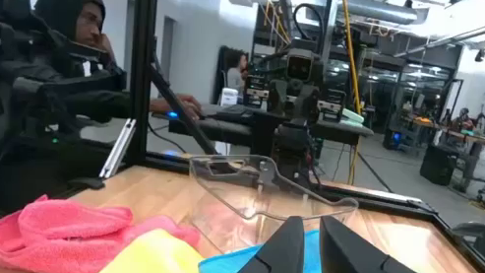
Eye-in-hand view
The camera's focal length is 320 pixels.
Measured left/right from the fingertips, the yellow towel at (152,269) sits 15.1 centimetres to the left.
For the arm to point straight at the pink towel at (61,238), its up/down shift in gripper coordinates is 14.8 centimetres down.
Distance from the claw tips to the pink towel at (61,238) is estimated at 38.9 centimetres.
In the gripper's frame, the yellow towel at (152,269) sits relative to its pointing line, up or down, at 15.7 centimetres down.
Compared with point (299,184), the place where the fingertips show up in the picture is lower.
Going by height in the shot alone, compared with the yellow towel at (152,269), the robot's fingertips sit higher.
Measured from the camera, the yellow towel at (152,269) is 33.9 centimetres away.
